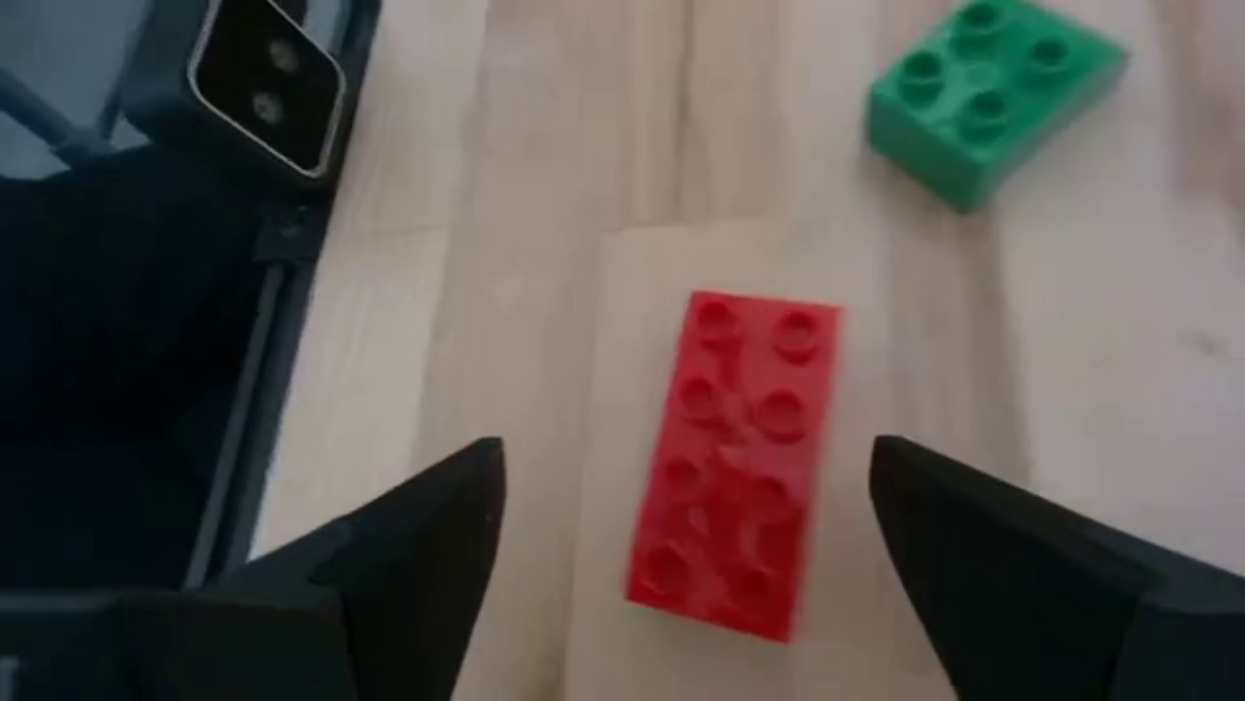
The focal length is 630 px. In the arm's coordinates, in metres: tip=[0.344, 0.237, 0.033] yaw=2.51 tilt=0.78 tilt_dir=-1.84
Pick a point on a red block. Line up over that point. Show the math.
Red block: at (742, 464)
Going straight down, the gripper lands at: (695, 469)
Gap right in the image: about 0.009 m
Gap up in the image: about 0.000 m
Image right, in the arm's axes = (cos(yaw), sin(yaw)) = (cos(2.51), sin(2.51)) = (-0.807, 0.590)
Image up, in the arm's axes = (-sin(yaw), cos(yaw)) = (-0.590, -0.807)
Move = gap right * image right + gap up * image up = 0.009 * (-0.807, 0.590) + 0.000 * (-0.590, -0.807) = (-0.007, 0.005) m
Goal = tip + move = (0.344, 0.237) + (-0.007, 0.005) = (0.337, 0.242) m
Distance to move = sqrt((-0.007)^2 + 0.005^2) = 0.009 m
Lined up already (within 0.02 m)? 0.009 < 0.02, so yes
